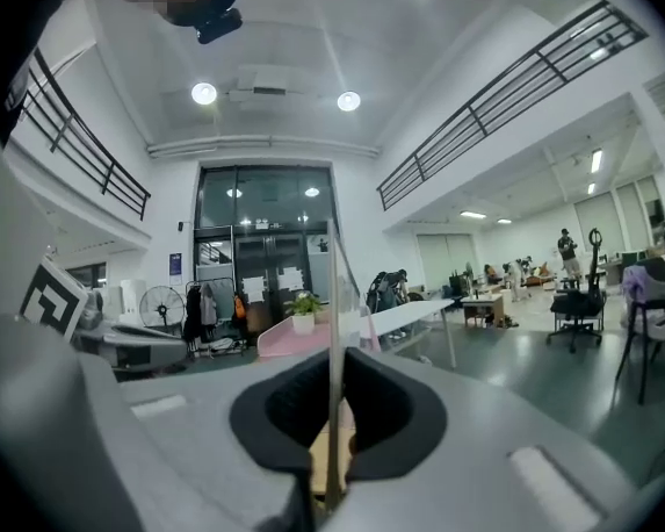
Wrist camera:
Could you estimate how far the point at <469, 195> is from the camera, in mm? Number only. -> 2809
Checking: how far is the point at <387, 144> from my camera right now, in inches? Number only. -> 160.4
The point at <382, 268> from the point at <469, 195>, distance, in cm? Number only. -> 260.8
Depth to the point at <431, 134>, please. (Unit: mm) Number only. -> 2678
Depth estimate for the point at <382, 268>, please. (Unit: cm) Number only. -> 430.1
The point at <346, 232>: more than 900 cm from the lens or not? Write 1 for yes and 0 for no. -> 0
